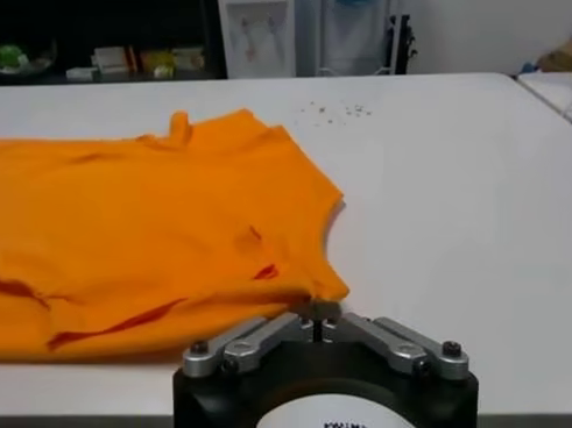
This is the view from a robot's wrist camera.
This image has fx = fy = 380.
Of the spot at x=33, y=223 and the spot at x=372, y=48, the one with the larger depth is the spot at x=372, y=48.
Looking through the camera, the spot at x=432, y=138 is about 48.6 cm away.
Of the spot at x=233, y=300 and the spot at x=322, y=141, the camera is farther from the spot at x=322, y=141.
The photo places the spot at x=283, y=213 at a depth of 36.8 cm.
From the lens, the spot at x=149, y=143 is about 49.4 cm away.
